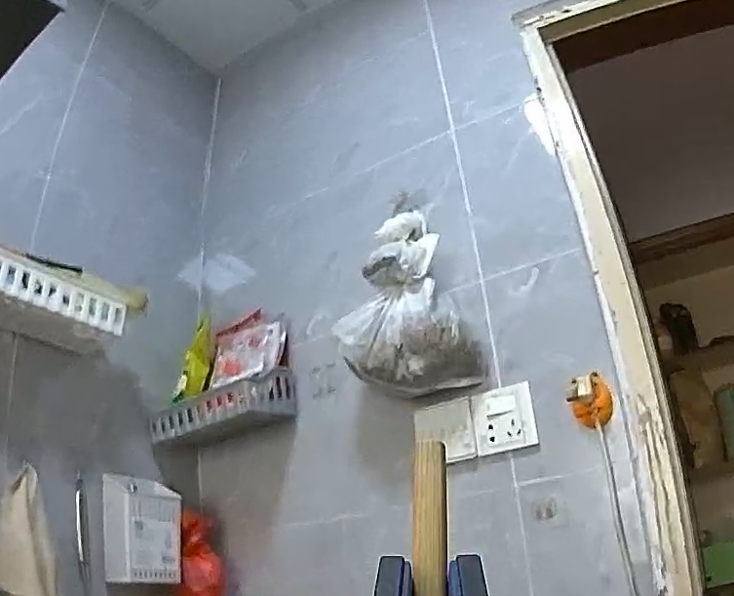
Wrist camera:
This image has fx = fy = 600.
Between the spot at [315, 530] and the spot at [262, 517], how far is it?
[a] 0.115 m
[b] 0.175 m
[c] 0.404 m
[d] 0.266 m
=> [a] 0.115 m
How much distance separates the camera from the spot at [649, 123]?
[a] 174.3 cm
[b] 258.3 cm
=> [a] 174.3 cm
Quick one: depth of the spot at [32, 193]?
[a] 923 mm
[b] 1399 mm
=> [a] 923 mm
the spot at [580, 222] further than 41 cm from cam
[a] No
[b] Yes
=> [b] Yes
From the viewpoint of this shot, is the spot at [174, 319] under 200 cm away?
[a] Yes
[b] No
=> [a] Yes
